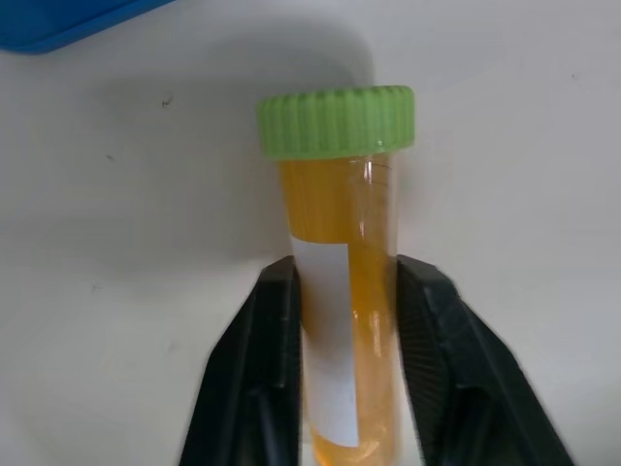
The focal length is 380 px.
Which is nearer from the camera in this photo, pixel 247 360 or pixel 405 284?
pixel 247 360

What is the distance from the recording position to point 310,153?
7.5 cm

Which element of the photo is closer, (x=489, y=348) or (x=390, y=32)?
(x=489, y=348)

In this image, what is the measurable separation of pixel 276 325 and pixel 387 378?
0.137 ft

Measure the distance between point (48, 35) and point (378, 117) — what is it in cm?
8.0

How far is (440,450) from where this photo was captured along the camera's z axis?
6.7 cm

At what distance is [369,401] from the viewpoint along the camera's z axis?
0.311 ft

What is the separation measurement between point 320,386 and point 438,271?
0.134ft

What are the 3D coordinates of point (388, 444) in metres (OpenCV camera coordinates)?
(0.021, 0.057, 0.104)

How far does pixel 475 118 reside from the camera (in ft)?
0.338

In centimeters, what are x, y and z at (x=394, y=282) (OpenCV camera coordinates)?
(1.9, 1.1, 9.0)

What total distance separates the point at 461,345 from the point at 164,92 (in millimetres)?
92

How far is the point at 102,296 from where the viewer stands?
122mm

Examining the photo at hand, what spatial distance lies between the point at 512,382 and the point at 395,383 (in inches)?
1.75

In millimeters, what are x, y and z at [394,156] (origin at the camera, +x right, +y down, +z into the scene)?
(18, -17, 83)

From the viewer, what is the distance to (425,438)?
7.1 centimetres

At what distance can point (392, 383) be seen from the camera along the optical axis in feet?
0.324

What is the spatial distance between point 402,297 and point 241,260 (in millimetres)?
50

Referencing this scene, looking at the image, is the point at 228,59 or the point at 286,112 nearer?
the point at 286,112

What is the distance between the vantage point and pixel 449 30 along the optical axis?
9.6cm

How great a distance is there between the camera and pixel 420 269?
0.275ft
